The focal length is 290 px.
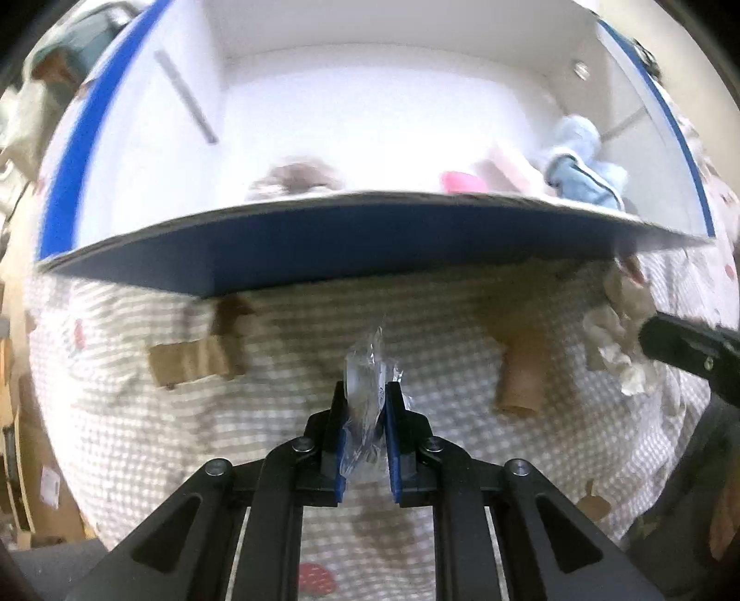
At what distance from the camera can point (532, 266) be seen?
0.529 feet

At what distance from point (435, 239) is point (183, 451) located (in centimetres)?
15.9

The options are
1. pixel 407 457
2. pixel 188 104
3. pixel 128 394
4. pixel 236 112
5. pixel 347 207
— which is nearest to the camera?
pixel 347 207

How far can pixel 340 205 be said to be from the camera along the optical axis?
0.143 ft

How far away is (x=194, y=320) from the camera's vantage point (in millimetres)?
133

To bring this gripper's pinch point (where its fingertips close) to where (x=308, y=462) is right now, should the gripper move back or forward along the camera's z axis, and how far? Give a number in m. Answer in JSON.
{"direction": "back", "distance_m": 0.058}

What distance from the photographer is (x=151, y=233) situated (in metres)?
0.04

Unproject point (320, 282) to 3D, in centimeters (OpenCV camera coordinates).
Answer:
(-2.4, -1.7, 14.6)

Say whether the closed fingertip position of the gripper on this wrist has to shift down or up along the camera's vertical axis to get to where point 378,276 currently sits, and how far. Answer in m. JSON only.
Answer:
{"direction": "up", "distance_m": 0.055}

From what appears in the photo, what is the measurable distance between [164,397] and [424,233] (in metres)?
0.14

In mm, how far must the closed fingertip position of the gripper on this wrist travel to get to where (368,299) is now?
45

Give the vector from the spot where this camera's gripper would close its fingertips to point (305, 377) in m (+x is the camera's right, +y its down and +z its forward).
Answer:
(-0.030, -0.004, 0.003)

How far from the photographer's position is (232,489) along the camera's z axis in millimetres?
61

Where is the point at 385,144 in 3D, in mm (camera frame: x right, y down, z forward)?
(12, -110, 161)

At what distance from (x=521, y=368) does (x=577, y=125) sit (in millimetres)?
169

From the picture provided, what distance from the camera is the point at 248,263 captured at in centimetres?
7.9

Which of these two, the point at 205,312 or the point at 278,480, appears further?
the point at 205,312

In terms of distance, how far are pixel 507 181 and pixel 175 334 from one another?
23.1 cm

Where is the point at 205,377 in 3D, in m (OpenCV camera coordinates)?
(-0.079, 0.030, 0.121)

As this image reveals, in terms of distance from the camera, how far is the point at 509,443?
0.399 ft

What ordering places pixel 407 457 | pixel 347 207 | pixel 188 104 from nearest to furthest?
pixel 347 207 → pixel 407 457 → pixel 188 104

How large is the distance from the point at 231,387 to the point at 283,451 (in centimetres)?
6.3

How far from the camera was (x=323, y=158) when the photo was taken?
0.513ft

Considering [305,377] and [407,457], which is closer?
[407,457]

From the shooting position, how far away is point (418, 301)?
148mm

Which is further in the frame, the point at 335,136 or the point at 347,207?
the point at 335,136

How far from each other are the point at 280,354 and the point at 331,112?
161 mm
